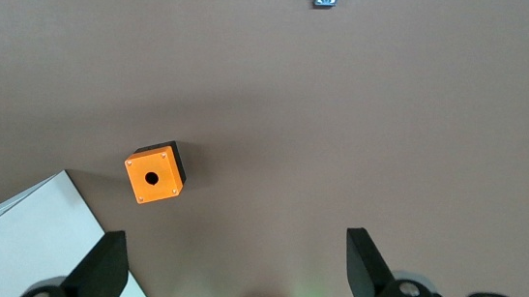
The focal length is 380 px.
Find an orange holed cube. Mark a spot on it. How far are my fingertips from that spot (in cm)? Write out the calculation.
Where the fingertips would meet: pixel (236, 236), depth: about 16.4 cm
Orange holed cube: pixel (155, 168), depth: about 60.6 cm
Forward = object depth - fingertip depth = 60.6 - 16.4 = 44.2 cm
Right of the fingertips: about -16.1 cm
Down from the fingertips: about 5.1 cm
Distance = sqrt(forward^2 + right^2 + down^2) = sqrt(44.2^2 + (-16.1)^2 + 5.1^2) = 47.3 cm
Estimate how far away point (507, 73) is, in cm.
62.7
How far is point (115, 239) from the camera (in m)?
0.141
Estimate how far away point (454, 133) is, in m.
0.649
